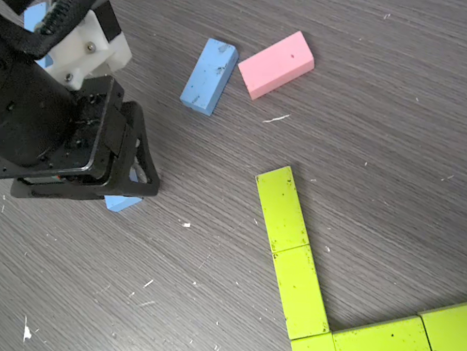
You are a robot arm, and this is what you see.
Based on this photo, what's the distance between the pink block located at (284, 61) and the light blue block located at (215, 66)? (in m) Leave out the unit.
0.062

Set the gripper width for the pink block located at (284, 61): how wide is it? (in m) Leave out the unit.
0.032

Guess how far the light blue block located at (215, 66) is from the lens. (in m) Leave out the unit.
0.312

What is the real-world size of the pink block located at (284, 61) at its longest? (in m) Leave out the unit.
0.060

